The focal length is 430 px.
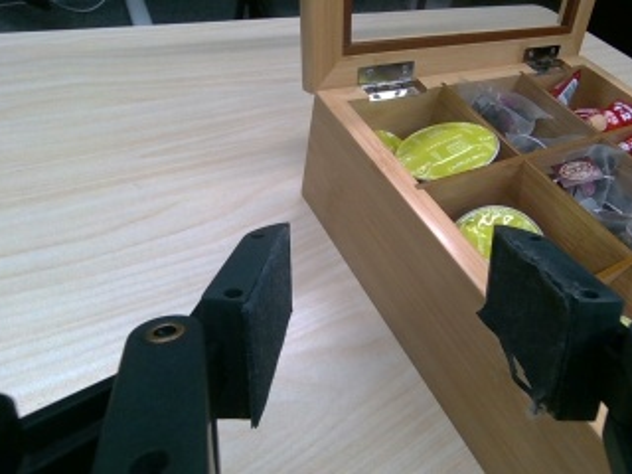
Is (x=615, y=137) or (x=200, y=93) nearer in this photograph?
(x=615, y=137)

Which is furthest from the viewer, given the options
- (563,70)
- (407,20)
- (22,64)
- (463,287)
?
(407,20)

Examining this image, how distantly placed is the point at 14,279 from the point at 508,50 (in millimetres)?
311

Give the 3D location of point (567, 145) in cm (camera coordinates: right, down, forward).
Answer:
(13.8, -5.0, 22.2)

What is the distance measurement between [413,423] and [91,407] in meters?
0.16

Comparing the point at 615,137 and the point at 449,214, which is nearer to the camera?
the point at 449,214

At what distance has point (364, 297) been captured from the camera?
233mm

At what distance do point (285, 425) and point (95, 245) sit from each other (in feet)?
0.45

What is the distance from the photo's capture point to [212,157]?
293 mm

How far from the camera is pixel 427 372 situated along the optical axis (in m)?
0.20

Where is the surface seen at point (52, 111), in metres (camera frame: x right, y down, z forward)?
(-0.176, -0.084, 0.304)

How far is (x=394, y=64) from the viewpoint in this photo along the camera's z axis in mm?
237

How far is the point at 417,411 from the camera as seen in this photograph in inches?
7.66

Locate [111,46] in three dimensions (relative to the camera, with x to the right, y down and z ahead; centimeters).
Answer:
(-16.7, -15.7, 36.7)

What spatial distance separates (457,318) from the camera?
16.8 cm

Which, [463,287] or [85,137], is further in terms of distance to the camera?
[85,137]

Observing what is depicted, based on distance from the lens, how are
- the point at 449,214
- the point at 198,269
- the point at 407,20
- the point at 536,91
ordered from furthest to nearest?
1. the point at 407,20
2. the point at 536,91
3. the point at 198,269
4. the point at 449,214

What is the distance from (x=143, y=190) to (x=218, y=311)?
215 mm

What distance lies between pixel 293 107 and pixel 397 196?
19.0 centimetres

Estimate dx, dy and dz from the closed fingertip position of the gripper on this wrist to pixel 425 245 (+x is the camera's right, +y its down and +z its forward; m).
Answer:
(0.025, -0.004, 0.061)

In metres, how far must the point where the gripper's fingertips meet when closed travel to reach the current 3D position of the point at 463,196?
0.11

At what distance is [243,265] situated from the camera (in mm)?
84

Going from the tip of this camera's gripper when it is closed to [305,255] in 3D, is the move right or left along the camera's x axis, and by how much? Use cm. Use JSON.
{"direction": "left", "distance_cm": 2.6}

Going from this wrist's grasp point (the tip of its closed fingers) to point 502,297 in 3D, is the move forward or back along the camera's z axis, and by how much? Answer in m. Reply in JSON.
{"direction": "back", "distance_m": 0.018}

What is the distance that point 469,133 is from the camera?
0.22 metres

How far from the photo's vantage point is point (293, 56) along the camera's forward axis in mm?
397

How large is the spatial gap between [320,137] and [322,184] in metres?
0.03
